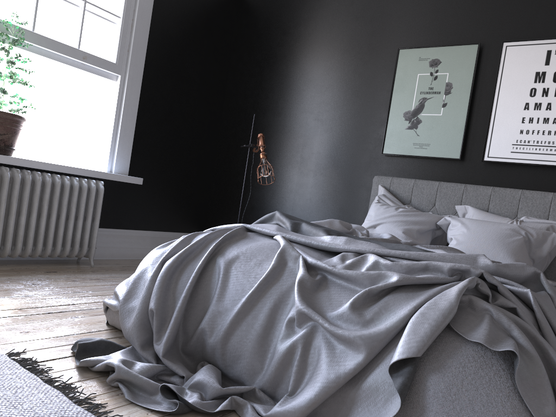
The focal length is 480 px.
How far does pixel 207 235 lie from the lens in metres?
2.64

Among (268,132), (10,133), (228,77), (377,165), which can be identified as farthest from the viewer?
(228,77)

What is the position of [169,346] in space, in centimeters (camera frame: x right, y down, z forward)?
(-49, 58, 218)

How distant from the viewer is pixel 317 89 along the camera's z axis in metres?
5.41

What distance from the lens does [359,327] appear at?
6.16 feet

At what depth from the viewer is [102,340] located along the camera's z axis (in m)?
2.33

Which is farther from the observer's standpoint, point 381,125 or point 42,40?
point 381,125

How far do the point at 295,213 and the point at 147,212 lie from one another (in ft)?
5.55

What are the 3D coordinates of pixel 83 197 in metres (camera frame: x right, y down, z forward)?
(-1.79, -0.19, 4.43)

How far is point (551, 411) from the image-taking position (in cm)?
156

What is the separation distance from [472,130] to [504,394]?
332 cm

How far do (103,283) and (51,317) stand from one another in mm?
1119

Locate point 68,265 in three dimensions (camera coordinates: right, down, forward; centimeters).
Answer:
(-195, 44, 448)

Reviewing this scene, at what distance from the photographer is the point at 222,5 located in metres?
5.98

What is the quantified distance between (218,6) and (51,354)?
4.91 meters

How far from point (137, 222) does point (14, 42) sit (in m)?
2.21

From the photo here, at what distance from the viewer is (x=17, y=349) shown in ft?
7.43

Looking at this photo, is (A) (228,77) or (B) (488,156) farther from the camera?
(A) (228,77)

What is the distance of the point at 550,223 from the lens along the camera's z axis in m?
3.81

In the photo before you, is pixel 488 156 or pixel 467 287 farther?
pixel 488 156

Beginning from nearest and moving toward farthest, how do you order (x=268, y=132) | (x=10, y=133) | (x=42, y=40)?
1. (x=10, y=133)
2. (x=42, y=40)
3. (x=268, y=132)

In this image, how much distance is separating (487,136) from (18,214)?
4127 mm

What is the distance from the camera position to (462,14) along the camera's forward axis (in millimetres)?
4533
